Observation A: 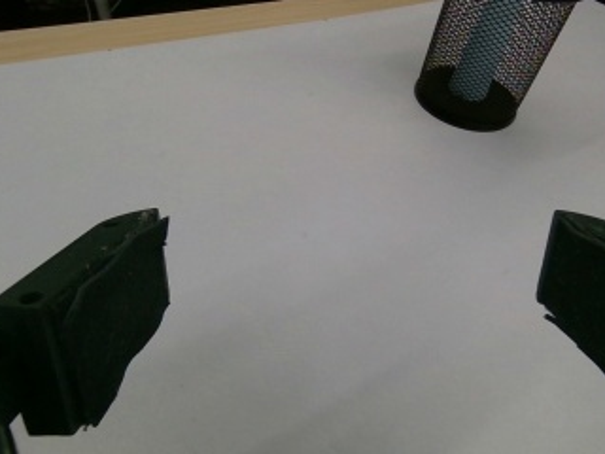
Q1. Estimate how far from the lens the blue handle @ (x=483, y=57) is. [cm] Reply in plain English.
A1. Maybe 26.3 centimeters.

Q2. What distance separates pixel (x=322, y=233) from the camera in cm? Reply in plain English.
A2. The camera is 22.5 centimeters from pixel (x=322, y=233).

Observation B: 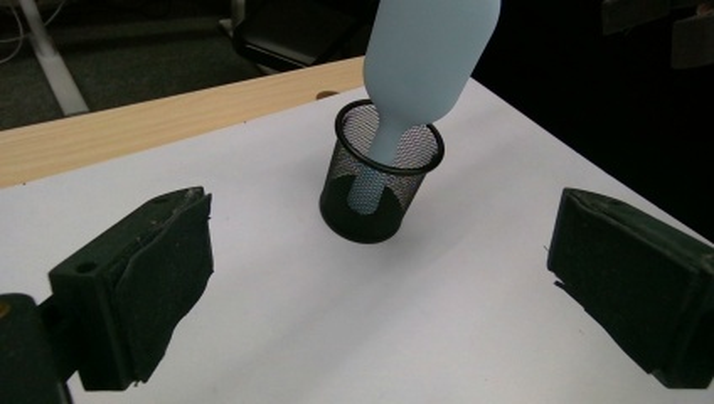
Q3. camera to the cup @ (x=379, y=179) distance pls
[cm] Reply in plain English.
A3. Depth: 27.3 centimeters.

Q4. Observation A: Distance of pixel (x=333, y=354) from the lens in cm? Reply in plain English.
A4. About 18.0 centimeters from the camera.

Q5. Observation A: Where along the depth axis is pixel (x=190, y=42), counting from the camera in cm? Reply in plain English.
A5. Approximately 35.0 centimeters.

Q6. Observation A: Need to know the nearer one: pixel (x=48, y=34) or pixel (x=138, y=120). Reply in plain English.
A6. Pixel (x=138, y=120) is nearer the lens.

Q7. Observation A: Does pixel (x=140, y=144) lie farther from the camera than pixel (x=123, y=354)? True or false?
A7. true

